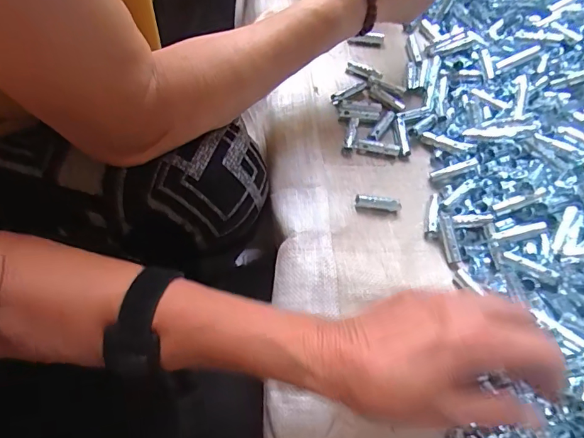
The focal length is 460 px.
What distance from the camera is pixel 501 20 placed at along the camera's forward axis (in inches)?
20.48

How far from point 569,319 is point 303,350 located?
0.21 m

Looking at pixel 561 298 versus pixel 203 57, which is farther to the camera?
pixel 561 298

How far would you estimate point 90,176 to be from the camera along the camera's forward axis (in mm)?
371

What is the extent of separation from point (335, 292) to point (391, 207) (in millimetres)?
100

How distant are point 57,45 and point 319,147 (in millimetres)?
245

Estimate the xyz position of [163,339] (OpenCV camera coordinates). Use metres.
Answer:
(-0.077, 0.071, 0.261)

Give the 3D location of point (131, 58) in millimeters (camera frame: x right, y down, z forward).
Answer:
(-111, -111, 303)

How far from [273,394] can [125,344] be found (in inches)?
4.99

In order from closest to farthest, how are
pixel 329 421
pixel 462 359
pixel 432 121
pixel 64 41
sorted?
1. pixel 462 359
2. pixel 64 41
3. pixel 329 421
4. pixel 432 121

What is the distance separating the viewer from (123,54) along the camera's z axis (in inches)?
11.75

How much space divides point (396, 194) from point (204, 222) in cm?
17.9

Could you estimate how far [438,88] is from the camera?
0.50 metres

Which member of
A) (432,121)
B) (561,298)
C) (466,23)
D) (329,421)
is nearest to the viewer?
(329,421)

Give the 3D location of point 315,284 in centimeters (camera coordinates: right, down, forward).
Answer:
(1.6, 5.2, 36.6)

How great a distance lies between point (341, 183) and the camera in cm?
42.6

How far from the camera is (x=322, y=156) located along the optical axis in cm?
44.0

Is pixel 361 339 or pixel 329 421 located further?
pixel 329 421

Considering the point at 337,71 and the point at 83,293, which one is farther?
the point at 337,71

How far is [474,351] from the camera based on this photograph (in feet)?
0.82

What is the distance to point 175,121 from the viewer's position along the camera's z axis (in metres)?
0.34

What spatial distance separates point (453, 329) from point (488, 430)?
0.13 m

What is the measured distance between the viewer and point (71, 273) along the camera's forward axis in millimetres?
270
